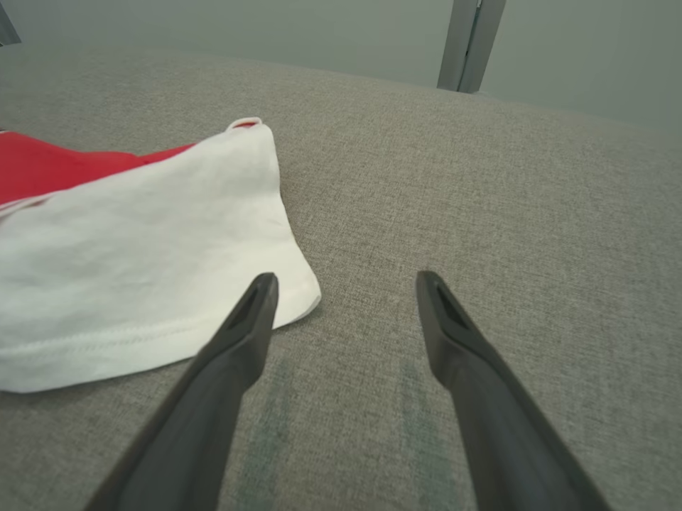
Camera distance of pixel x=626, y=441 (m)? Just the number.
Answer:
0.120
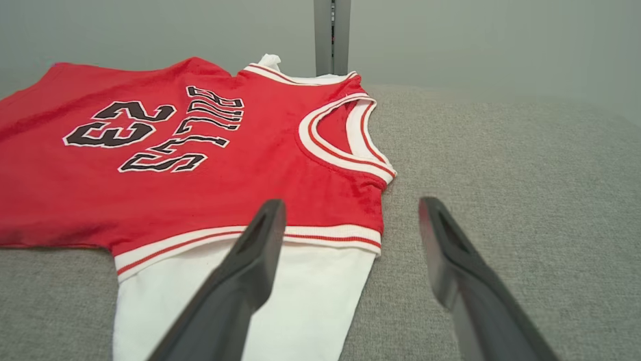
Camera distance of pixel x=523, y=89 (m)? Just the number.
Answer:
0.694
